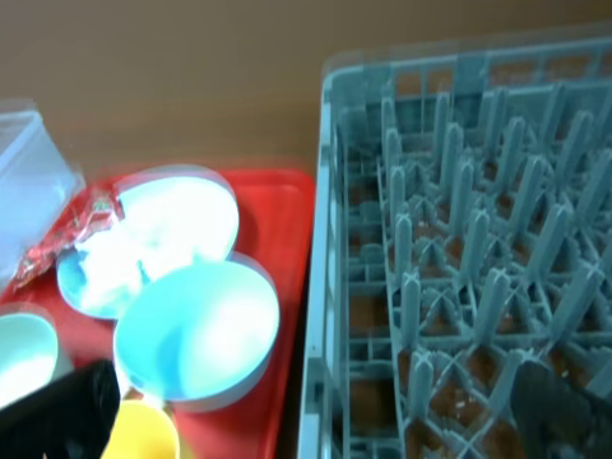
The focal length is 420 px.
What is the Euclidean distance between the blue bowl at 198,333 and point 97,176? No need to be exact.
roughly 32 cm
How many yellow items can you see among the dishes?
There is one yellow item.
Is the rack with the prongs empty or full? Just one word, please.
Empty
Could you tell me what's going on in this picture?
A red tray on the left holds some pale blue bowls, a yellow item and a crumpled shiny red wrapper. On the right is a grey-blue plastic rack with rows of upright prongs, and dark gripper tips show at the bottom corners.
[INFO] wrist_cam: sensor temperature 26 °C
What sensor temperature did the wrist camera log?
26 °C
